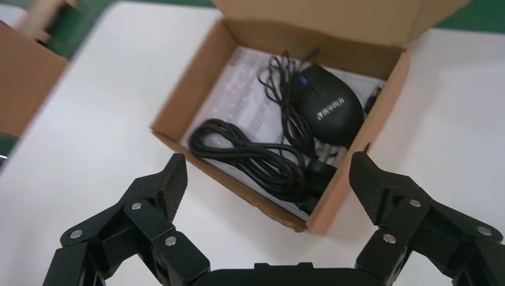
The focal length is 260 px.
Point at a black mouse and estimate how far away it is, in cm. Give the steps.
Position in the image: (329, 105)
Edges: (306, 120), (352, 91)
Apparent size = sqrt((352 - 306)^2 + (120 - 91)^2) = 54 px
Actual size: about 5.0 cm
Depth = focal length * actual size / apparent size = 260 * 5.0 / 54 = 24.1 cm
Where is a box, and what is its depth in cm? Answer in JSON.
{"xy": [360, 31], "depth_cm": 22.5}
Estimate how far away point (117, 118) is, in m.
0.45
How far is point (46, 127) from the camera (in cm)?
56.0
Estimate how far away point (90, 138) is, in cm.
46.8
